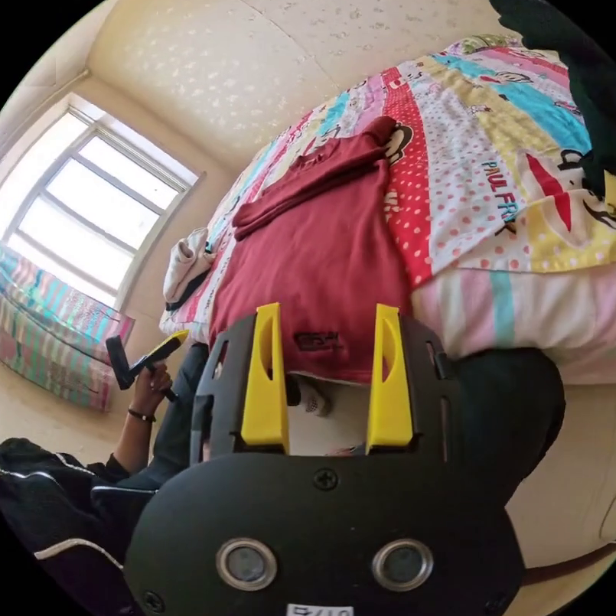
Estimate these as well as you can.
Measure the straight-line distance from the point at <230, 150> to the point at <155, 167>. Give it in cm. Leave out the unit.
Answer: 77.7
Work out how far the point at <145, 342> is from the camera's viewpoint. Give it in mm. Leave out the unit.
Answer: 1354
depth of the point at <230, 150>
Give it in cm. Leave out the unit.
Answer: 170.1
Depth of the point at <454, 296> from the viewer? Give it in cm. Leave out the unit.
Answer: 17.7
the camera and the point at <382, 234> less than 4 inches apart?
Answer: no
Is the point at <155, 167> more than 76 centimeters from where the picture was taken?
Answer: yes
